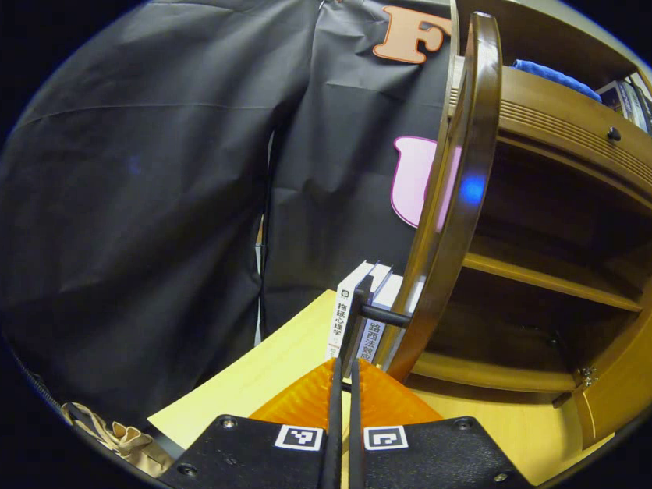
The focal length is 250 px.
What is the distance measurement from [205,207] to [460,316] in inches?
27.97

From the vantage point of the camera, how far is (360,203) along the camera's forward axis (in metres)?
0.700

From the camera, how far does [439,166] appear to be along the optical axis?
303mm

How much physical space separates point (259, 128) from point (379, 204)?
398 mm

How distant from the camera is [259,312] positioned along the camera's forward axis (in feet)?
2.665

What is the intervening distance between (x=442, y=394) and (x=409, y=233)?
0.496 metres

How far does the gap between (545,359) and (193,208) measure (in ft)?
3.017

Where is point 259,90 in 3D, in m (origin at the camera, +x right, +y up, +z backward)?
(-0.161, 0.392, -0.449)

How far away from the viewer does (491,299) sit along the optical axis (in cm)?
61.4

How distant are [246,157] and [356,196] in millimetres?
336

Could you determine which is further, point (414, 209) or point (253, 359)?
point (414, 209)

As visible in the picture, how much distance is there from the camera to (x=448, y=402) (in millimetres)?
401

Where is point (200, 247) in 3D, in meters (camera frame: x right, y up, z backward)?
(-0.284, -0.008, -0.512)

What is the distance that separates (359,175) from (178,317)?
24.97 inches

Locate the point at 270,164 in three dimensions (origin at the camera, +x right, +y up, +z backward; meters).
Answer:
(-0.152, 0.240, -0.622)

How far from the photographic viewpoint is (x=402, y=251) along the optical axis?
0.703m

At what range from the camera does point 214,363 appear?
0.654 m

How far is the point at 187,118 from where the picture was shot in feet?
1.199

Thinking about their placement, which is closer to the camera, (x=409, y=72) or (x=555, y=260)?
(x=555, y=260)

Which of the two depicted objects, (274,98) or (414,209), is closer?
(274,98)

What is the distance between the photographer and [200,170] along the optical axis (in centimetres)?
43.1
